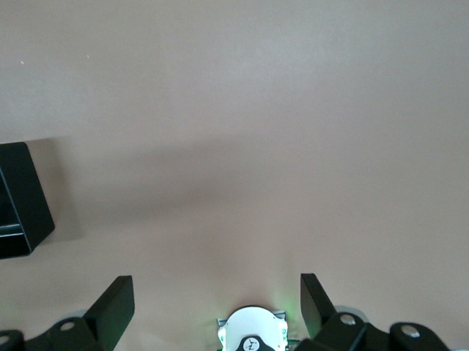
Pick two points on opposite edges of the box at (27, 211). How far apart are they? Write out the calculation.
Real span ≈ 24.1 cm
Edge pixels: (27, 145), (27, 254)
Span in the image = 254 - 145 = 109 px
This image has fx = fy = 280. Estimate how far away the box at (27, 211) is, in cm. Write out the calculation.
Depth = focal length · real span / span in the image = 280 · 24.1 / 109 = 61.9 cm
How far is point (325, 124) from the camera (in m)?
0.612
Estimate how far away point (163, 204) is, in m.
0.666
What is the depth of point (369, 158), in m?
0.633
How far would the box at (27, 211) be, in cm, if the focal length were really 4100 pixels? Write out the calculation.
Depth = focal length · real span / span in the image = 4100 · 24.1 / 109 = 906.5 cm
